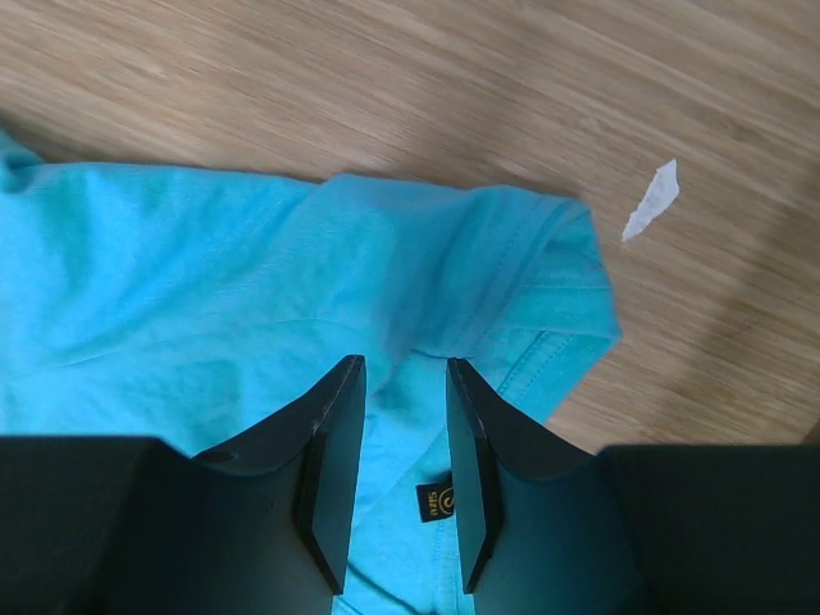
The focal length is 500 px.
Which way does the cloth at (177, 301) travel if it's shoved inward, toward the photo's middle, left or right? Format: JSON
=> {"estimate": "right"}
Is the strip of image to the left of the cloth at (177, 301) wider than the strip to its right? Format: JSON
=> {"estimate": "no"}
